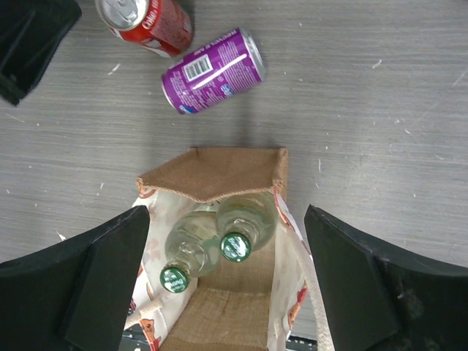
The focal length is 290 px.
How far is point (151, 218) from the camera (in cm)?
30.0
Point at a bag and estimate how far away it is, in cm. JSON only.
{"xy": [243, 307], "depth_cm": 39.2}
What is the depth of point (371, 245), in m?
0.091
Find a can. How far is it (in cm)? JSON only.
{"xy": [224, 67], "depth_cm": 30.8}
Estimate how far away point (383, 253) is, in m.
0.084
